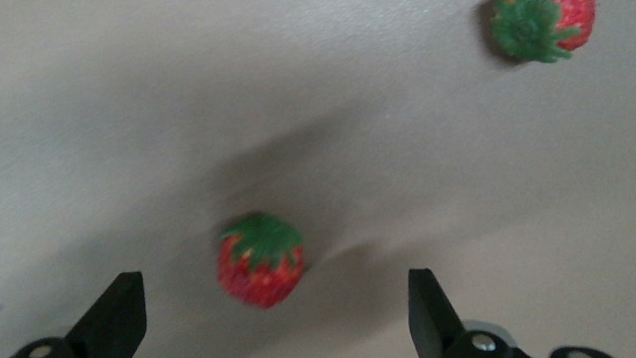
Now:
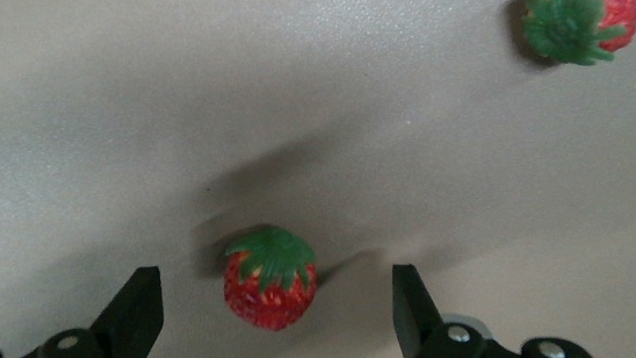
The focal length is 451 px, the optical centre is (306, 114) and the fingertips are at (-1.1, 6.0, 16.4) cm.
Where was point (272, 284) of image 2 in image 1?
[260, 265]
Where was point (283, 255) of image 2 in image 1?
[271, 238]
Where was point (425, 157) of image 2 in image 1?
[403, 148]
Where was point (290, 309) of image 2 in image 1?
[278, 288]
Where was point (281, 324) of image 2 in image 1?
[270, 302]
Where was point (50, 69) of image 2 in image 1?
[54, 68]
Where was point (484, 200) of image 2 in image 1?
[459, 188]
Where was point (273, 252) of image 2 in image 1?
[262, 236]
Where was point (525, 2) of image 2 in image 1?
[493, 5]
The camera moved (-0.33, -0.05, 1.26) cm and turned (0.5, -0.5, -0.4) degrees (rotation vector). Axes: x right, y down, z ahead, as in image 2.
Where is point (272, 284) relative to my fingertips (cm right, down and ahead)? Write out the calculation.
Match in image 1: (260, 265)
Lens distortion: small
Corrected for the turn = (260, 265) rotated by (-0.5, 0.5, 0.4) degrees = (263, 269)
Disparity in y = 269 − 284 = -15 px
Pixels from centre = 269 − 114 = 155 px
Depth = (focal length × move down − pixels from centre × move ahead) ÷ disparity = (451 × (-0.05) − 155 × 1.26) ÷ (-15) = (-22.55 − 195.3) ÷ (-15) = -217.85 ÷ (-15) = 14.5 cm
Right of the camera = (x − centre x) × depth ÷ focal length = (272 − 306) × 14.5 ÷ 451 = -1.1 cm
Down from the camera = (y − centre y) × depth ÷ focal length = (284 − 114) × 14.5 ÷ 451 = 5.5 cm
Offset = (right, down, depth) − fingertips = (-1.1, 5.5, 14.5) − (-1.1, 6.0, 16.4) = (0.0, -0.5, -1.9) cm
Between the fingers? yes
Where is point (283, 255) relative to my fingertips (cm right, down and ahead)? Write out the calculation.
Match in image 1: (271, 238)
Lens distortion: small
Corrected for the turn = (271, 238) rotated by (-0.5, 0.5, 0.4) degrees = (274, 242)
Disparity in y = 242 − 255 = -13 px
Pixels from centre = 242 − 114 = 128 px
Depth = (focal length × move down − pixels from centre × move ahead) ÷ disparity = (451 × (-0.05) − 128 × 1.26) ÷ (-13) = (-22.55 − 161.28) ÷ (-13) = -183.83 ÷ (-13) = 14.1 cm
Right of the camera = (x − centre x) × depth ÷ focal length = (283 − 306) × 14.1 ÷ 451 = -0.7 cm
Down from the camera = (y − centre y) × depth ÷ focal length = (255 − 114) × 14.1 ÷ 451 = 4.4 cm
Offset = (right, down, depth) − fingertips = (-0.7, 4.4, 14.1) − (-1.1, 6.0, 16.4) = (0.4, -1.6, -2.3) cm
Between the fingers? maybe
